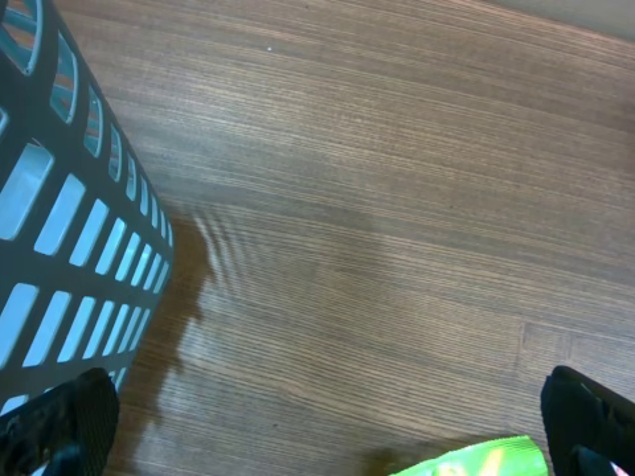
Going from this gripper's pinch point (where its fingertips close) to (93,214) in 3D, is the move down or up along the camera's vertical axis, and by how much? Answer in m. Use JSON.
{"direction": "up", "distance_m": 0.043}

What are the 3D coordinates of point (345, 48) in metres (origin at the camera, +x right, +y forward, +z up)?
(0.025, 0.381, 0.169)

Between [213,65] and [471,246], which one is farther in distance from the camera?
[213,65]

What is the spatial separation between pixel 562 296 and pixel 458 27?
0.839 ft

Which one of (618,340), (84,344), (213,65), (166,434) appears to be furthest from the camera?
(213,65)

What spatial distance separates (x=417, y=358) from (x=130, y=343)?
19.7 cm

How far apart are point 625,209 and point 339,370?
272 millimetres

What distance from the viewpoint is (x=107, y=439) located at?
0.307ft

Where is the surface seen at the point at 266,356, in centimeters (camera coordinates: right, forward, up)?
(-3.7, 31.3, -8.6)

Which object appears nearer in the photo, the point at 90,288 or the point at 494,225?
the point at 90,288

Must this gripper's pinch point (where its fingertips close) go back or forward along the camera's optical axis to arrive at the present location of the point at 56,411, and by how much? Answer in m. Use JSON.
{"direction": "back", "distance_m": 0.018}

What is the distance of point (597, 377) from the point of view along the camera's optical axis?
1.027 feet

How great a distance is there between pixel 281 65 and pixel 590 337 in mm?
336

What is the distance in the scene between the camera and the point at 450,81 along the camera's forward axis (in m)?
0.38

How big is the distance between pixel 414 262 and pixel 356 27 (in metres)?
0.22

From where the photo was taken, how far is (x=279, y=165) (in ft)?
1.15

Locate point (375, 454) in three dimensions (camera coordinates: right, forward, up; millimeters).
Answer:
(40, 297, -151)

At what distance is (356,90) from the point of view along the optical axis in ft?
1.21

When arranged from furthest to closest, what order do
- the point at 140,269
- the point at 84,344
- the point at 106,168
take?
1. the point at 140,269
2. the point at 84,344
3. the point at 106,168

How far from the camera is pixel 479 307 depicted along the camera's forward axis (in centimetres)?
32.5

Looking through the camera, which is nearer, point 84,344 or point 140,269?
point 84,344

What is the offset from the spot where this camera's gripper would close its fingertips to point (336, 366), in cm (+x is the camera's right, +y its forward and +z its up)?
(1.2, 21.6, -6.0)

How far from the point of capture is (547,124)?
0.37m

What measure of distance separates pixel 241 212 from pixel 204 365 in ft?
0.39

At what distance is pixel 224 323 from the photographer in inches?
12.52

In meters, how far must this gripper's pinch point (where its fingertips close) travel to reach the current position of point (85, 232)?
0.12

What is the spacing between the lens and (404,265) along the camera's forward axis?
1.089ft
